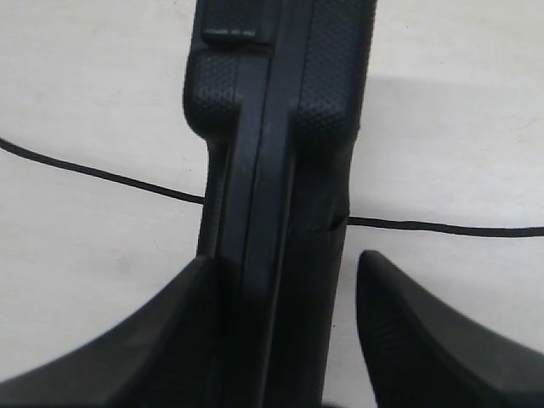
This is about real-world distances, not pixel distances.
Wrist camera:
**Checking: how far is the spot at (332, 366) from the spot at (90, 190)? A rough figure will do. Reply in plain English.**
Straight-line distance, the spot at (332, 366) to the spot at (90, 190): 23 cm.

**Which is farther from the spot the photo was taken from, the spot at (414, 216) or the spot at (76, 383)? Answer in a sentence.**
Of the two, the spot at (414, 216) and the spot at (76, 383), the farther is the spot at (414, 216).

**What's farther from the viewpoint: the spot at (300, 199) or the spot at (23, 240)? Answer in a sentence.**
Of the spot at (300, 199) and the spot at (23, 240), the more remote from the camera is the spot at (23, 240).

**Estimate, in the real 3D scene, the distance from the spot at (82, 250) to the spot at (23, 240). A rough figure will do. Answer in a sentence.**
The estimated distance from the spot at (23, 240) to the spot at (82, 250) is 5 cm.

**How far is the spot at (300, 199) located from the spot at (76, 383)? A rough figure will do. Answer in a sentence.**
Between the spot at (300, 199) and the spot at (76, 383), the distance is 7 cm.

